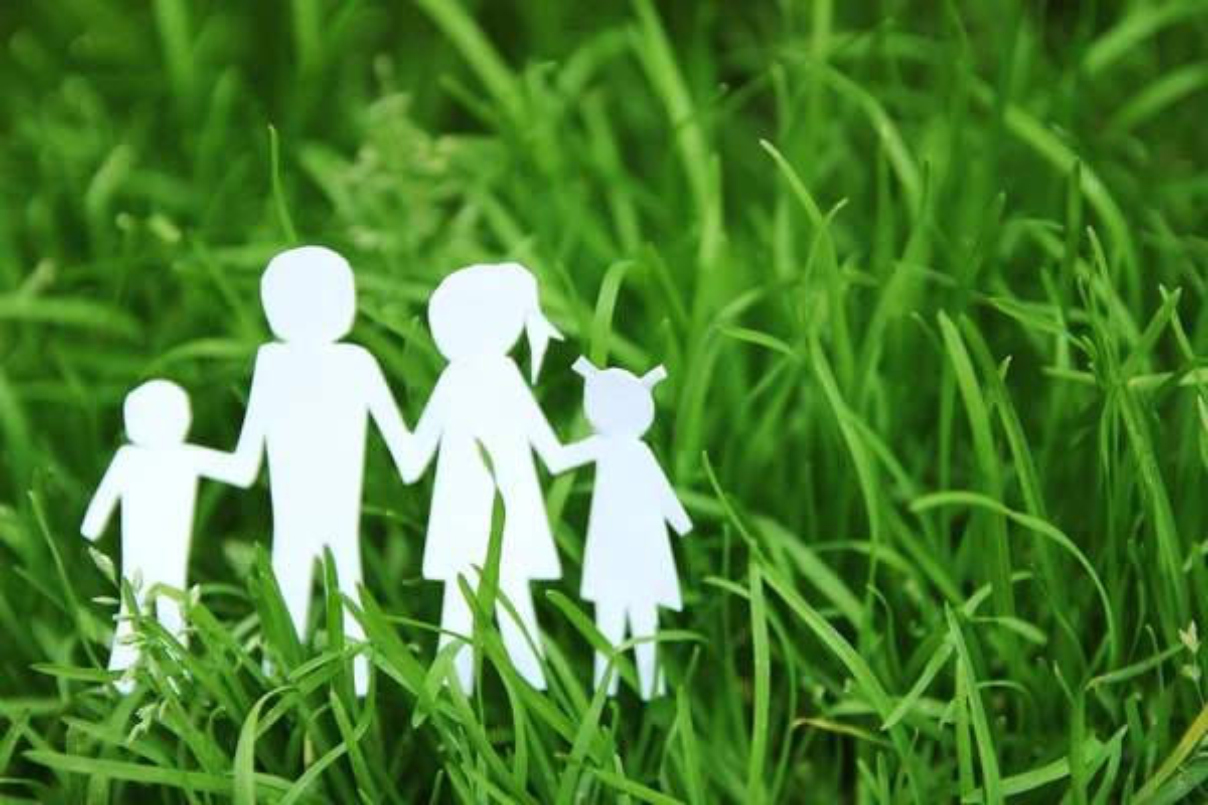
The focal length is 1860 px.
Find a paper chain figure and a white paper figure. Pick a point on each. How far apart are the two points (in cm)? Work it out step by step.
Paper chain figure: pixel (451, 427), depth ~ 37.2 cm
White paper figure: pixel (317, 427), depth ~ 37.5 cm
Difference in the image plane ~ 2.7 cm
Depth difference = 37.5 - 37.2 = 0.3 cm
Distance = sqrt(difference in the image plane**2 + depth difference**2) = sqrt(2.7**2 + 0.3**2) = 2.7 cm
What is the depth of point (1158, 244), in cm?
46.3
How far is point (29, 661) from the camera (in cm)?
40.1
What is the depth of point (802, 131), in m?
0.47
